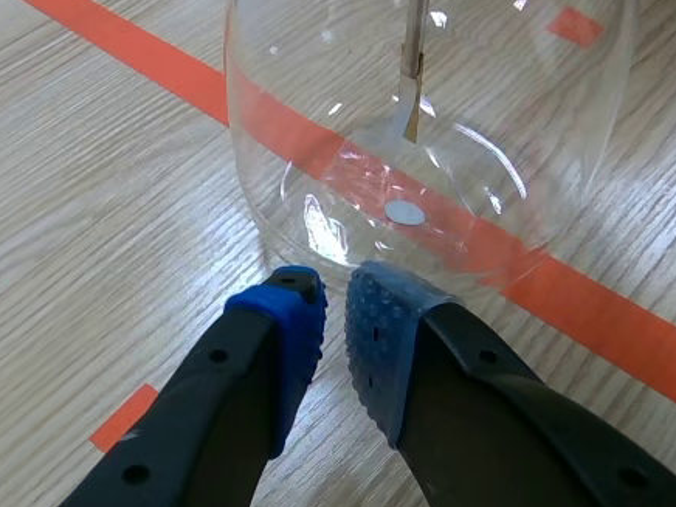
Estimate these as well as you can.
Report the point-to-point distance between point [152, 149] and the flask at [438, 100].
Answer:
0.102 metres
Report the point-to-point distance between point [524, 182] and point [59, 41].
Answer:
0.202 metres
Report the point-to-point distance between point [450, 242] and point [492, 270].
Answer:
0.014 metres
